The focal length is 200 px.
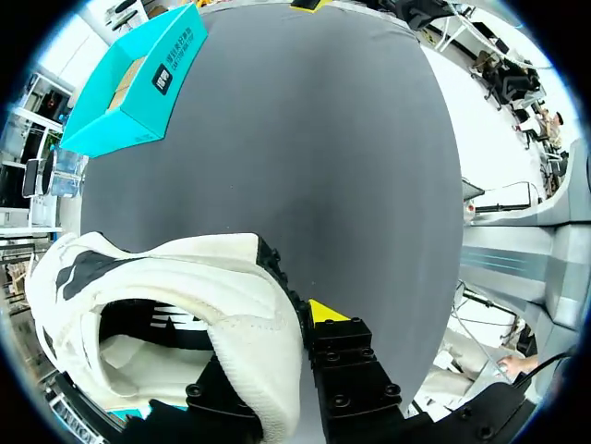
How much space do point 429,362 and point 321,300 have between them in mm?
388

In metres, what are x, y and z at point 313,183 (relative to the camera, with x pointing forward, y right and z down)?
(0.311, 0.032, -0.070)

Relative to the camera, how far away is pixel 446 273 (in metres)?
0.321

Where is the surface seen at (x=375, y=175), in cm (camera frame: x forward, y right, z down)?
(31.4, 14.3, -9.0)

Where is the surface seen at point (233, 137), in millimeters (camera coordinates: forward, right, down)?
(305, -107, -156)

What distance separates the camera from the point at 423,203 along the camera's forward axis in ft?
1.042

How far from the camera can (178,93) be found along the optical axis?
0.299m

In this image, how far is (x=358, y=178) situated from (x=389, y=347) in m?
0.347

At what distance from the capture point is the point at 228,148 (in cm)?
30.5

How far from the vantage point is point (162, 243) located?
0.991 feet

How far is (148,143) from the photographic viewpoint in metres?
0.298

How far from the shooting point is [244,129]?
30.6 centimetres

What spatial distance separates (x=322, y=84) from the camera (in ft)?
1.018

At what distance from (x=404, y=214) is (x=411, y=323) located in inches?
9.06

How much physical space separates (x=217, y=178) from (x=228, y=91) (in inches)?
7.36

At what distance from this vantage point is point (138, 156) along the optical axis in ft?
0.977

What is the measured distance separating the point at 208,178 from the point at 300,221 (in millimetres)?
174

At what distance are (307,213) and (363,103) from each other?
0.251 metres
